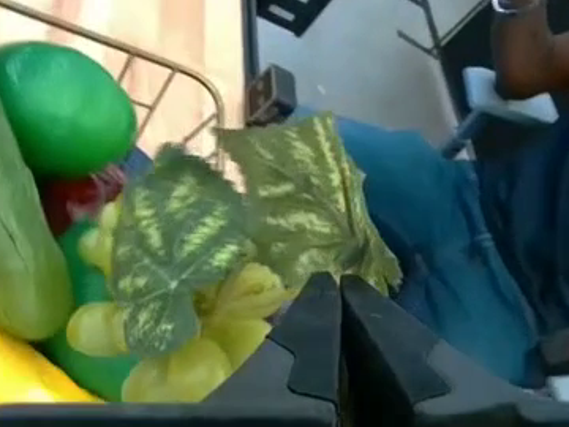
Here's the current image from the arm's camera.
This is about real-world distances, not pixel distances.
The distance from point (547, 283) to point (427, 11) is 2.718 metres.
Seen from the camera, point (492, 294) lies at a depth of 0.793 metres.
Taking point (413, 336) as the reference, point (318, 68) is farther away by 2.057 metres.
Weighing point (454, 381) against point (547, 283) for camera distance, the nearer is point (454, 381).
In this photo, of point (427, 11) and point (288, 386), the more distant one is point (427, 11).
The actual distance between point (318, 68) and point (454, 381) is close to 2.165 metres.
